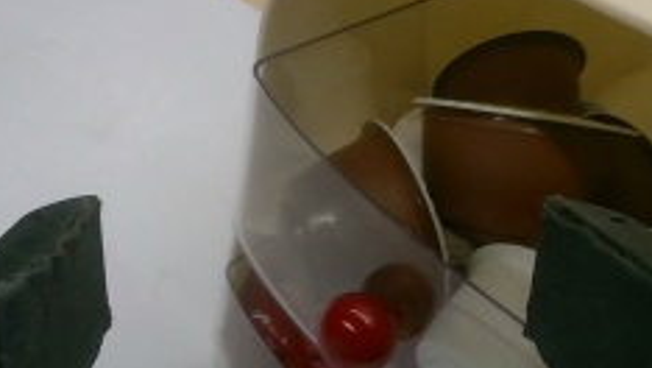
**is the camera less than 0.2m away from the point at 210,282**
No.

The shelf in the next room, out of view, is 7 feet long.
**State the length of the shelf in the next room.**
7 feet

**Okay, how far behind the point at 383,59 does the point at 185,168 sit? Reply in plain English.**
0.171m more distance.

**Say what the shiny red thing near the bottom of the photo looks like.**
It looks like a glossy red ball or rounded knob.

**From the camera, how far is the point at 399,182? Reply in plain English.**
Roughly 0.152m.

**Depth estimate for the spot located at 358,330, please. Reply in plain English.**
I'd say 0.124m.

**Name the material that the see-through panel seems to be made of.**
Clear plastic

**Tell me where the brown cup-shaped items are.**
They are inside the container with the clear front panel.

